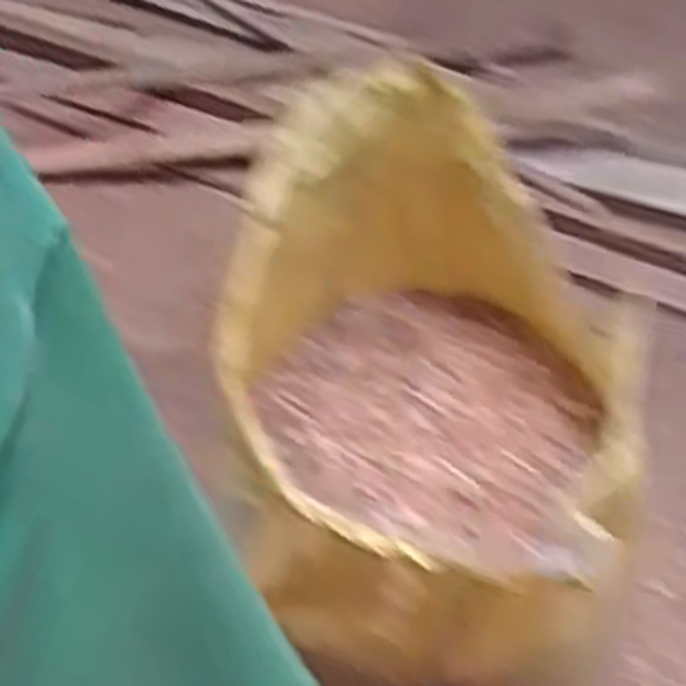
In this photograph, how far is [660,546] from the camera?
1.59 m

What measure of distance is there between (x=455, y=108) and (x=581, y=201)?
95.0 cm

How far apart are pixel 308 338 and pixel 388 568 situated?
0.964 ft

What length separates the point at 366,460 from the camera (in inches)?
36.44

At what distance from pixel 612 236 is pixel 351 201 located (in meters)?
0.92

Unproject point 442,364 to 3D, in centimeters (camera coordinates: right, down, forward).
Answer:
(8.3, 1.8, 101.4)

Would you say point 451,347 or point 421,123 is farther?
point 451,347

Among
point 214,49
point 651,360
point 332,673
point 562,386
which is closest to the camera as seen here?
point 332,673

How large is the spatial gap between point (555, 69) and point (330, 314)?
39.62 inches

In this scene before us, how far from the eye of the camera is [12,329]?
21.2cm

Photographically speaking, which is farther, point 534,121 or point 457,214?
point 534,121

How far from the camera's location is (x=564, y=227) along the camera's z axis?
70.29 inches

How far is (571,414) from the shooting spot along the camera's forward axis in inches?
38.44

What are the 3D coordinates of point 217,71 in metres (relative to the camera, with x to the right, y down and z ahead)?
(-0.199, -0.431, 1.959)

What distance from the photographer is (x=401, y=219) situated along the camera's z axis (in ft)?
3.17

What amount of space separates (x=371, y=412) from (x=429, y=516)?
0.369 ft

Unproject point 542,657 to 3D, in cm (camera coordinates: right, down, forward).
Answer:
(13.4, 21.0, 79.9)

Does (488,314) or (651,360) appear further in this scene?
(651,360)

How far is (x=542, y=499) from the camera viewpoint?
89.3cm

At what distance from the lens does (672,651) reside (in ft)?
4.90

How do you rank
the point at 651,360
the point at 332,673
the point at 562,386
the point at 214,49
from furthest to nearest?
the point at 214,49, the point at 651,360, the point at 562,386, the point at 332,673

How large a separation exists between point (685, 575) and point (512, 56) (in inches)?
34.14

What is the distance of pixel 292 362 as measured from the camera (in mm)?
1010
